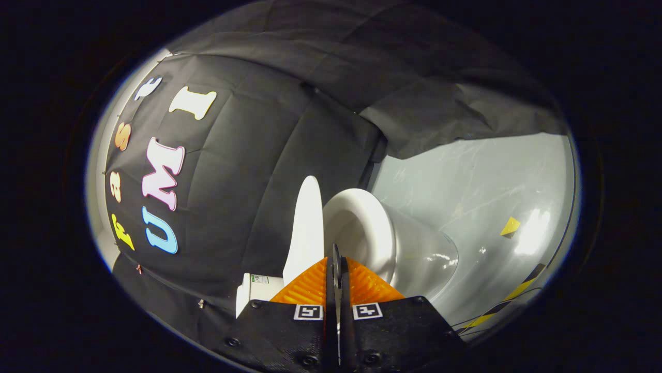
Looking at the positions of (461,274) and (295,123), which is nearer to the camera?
(461,274)

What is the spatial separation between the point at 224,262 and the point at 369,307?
1.012 m

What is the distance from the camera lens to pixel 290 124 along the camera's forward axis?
0.697m

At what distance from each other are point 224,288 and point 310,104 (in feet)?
4.505

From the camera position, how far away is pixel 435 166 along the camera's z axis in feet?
2.073

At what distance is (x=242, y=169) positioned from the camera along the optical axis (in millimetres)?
657

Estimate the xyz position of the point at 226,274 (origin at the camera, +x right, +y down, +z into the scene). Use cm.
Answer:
(-66.5, 56.9, 76.3)

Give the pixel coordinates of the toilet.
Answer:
(382,243)

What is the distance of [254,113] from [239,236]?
67.8 cm

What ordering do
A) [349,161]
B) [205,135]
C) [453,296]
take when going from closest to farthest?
[453,296] → [205,135] → [349,161]

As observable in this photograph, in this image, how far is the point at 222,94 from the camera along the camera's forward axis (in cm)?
52.1

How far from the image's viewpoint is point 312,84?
0.695 m

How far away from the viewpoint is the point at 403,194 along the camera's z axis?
762 mm

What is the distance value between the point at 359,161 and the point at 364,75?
0.507m

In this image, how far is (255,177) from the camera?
689 mm

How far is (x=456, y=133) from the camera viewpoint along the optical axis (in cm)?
52.1

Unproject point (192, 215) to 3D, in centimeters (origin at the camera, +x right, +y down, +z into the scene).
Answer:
(-71.4, 12.8, 61.7)
